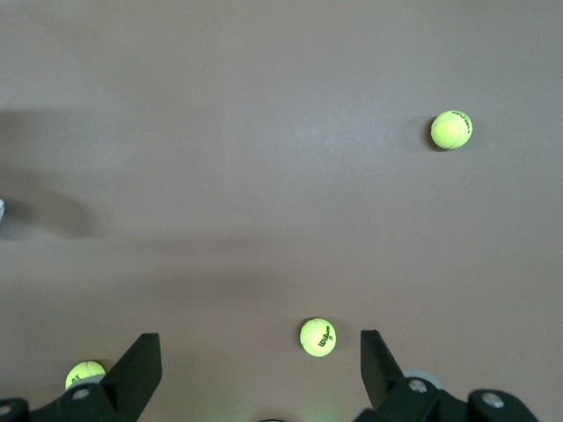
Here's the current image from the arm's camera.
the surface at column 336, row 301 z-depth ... 0.678 metres
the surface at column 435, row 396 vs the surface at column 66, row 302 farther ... the surface at column 66, row 302
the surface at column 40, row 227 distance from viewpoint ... 0.665 metres
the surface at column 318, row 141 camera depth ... 0.642 metres
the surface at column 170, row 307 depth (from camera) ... 0.682 metres
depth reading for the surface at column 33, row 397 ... 0.707 metres
